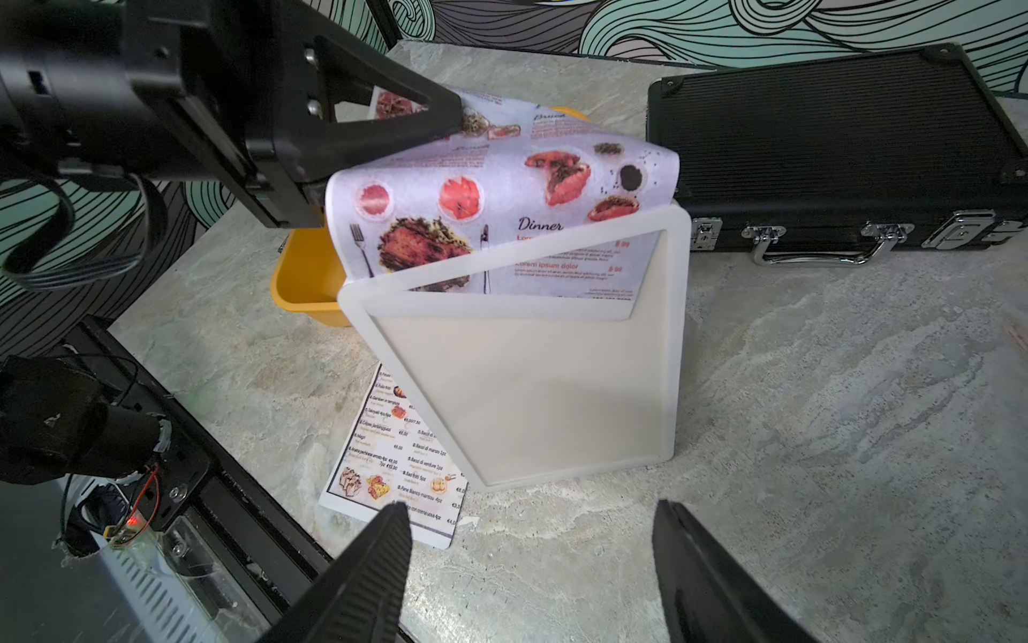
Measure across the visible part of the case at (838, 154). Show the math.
True size ≈ 22.0 cm
Edges: (827, 59), (852, 265)
Apparent size = √((852 - 827)² + (265 - 59)²) = 208 px
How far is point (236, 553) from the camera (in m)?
0.332
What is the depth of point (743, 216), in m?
0.331
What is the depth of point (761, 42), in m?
0.501
